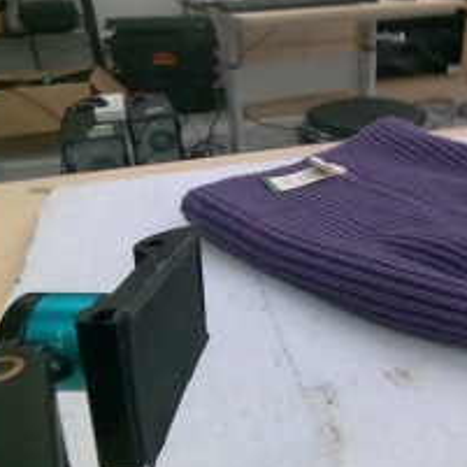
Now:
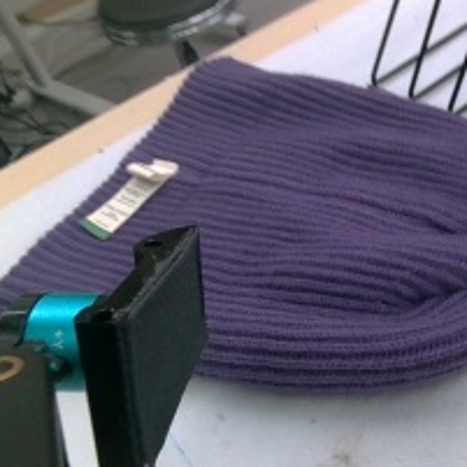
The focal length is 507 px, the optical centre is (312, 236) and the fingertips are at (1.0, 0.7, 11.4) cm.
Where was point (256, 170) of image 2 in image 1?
[406, 186]
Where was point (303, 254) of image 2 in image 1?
[424, 231]
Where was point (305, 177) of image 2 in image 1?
[443, 200]
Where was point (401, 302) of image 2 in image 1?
out of view
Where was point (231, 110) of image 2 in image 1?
[399, 151]
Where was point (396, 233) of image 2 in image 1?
out of view
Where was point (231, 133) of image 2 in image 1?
[393, 164]
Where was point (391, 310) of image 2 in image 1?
out of view
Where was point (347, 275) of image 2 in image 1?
[455, 247]
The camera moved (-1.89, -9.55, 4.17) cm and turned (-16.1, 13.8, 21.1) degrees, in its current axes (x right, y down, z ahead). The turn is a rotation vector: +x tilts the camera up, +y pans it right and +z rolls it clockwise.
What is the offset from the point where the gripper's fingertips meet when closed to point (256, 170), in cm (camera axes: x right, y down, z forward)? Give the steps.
In image 1: (406, 186)
Lens distortion: small
Without the rotation = (406, 186) rotated by (16.1, -13.8, -21.1) degrees = (234, 28)
Shift in y = 28 - 170 = -142 px
Pixels from centre = 28 - 236 = -208 px
Depth = (focal length · move down - pixels from centre · move ahead) / shift = (507 · (-9.55) - (-208) · 4.17) / (-142) = (-4841.85 - (-867.36)) / (-142) = -3974.49 / (-142) = 28.0 cm
Right of the camera = (x - centre x) · depth / focal length = (256 - 312) · 28.0 / 507 = -3.1 cm
Down from the camera = (y - centre y) · depth / focal length = (170 - 236) · 28.0 / 507 = -3.6 cm
Offset = (right, down, depth) - fingertips = (-3.1, -3.6, 28.0) - (1.0, 0.7, 11.4) = (-4.1, -4.3, 16.6) cm
Would closing now pinch that exact spot? no
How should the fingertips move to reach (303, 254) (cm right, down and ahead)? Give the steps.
In image 1: (424, 231)
Lens distortion: small
Without the rotation = (424, 231) rotated by (16.1, -13.8, -21.1) degrees = (268, 69)
Shift in y = 69 - 254 = -185 px
Pixels from centre = 69 - 236 = -167 px
Depth = (focal length · move down - pixels from centre · move ahead) / shift = (507 · (-9.55) - (-167) · 4.17) / (-185) = (-4841.85 - (-696.39)) / (-185) = -4145.46 / (-185) = 22.4 cm
Right of the camera = (x - centre x) · depth / focal length = (303 - 312) · 22.4 / 507 = -0.4 cm
Down from the camera = (y - centre y) · depth / focal length = (254 - 236) · 22.4 / 507 = 0.8 cm
Offset = (right, down, depth) - fingertips = (-0.4, 0.8, 22.4) - (1.0, 0.7, 11.4) = (-1.4, 0.1, 11.0) cm
Would closing now pinch that exact spot? no
